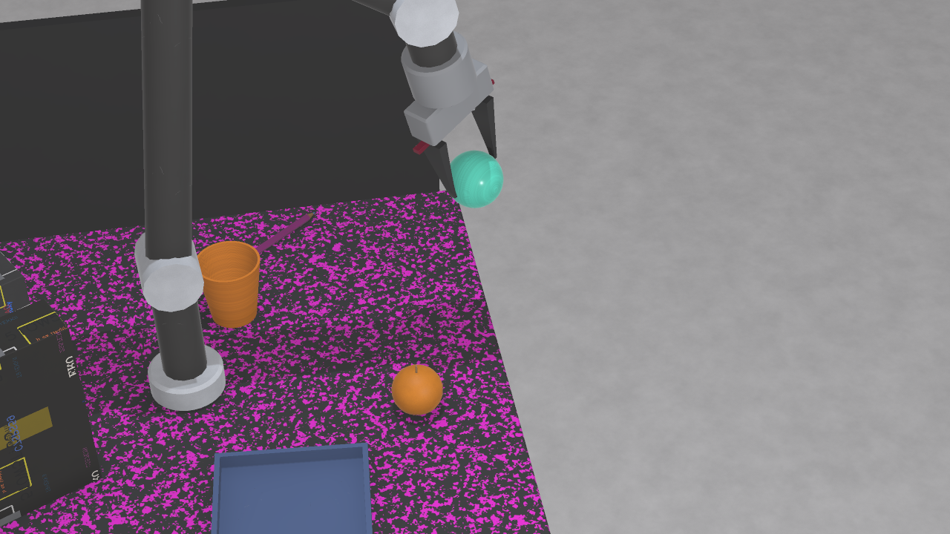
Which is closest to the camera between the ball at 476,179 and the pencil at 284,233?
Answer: ball
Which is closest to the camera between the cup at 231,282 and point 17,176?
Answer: cup at 231,282
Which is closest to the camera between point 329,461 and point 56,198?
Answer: point 329,461
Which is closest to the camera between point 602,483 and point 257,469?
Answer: point 257,469
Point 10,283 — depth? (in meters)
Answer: 1.86
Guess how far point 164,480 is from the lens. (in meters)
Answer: 1.90
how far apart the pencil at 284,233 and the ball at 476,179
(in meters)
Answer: 0.41
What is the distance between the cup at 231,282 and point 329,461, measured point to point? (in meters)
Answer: 0.27
